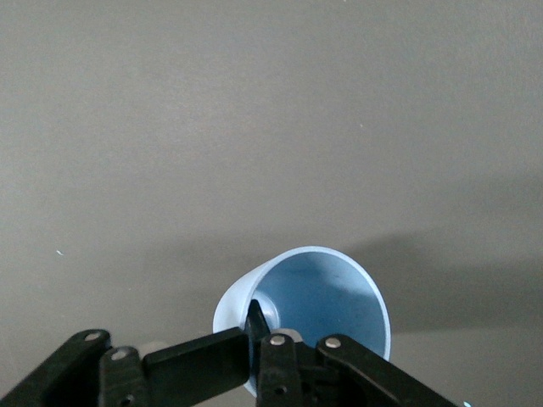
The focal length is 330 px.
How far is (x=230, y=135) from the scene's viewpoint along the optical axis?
0.273 meters

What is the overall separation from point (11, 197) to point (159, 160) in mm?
198

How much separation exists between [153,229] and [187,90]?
13.3 centimetres

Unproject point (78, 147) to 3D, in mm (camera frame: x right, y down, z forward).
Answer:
(-191, -59, 319)

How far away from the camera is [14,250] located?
1.226 feet

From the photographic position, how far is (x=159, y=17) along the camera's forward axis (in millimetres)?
269

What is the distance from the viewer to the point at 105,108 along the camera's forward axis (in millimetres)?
302

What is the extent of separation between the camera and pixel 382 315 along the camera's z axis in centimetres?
17.1

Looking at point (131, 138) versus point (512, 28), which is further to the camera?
point (131, 138)

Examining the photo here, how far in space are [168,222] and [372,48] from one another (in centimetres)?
22.4

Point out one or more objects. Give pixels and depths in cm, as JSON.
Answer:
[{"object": "pale-blue cup", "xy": [318, 298], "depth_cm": 20.3}]

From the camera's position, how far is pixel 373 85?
9.25 inches

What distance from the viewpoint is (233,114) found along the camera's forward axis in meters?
0.269

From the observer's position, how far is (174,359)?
0.361ft

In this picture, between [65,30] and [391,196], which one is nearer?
[391,196]

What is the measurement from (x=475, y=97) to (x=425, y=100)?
0.102 ft

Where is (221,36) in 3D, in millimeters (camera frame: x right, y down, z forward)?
(-41, -135, 258)
